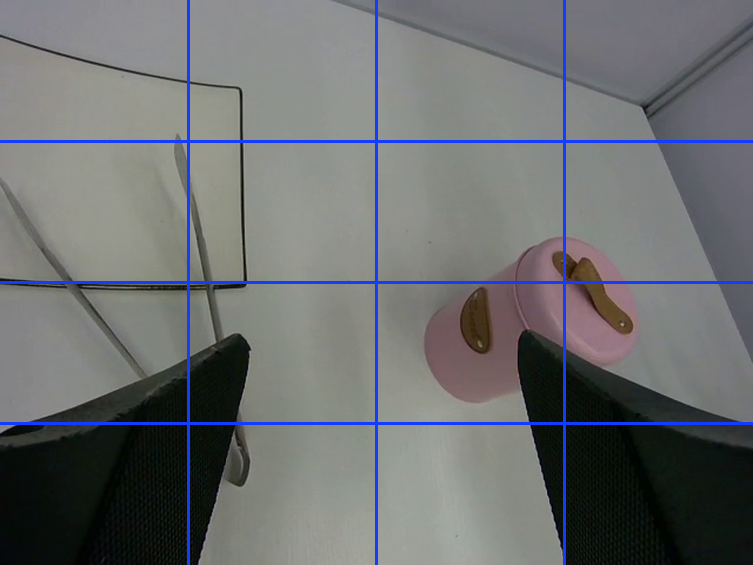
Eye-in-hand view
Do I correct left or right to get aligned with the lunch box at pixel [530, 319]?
Right, that's it.

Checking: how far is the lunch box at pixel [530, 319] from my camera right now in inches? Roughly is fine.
13 in from the camera.

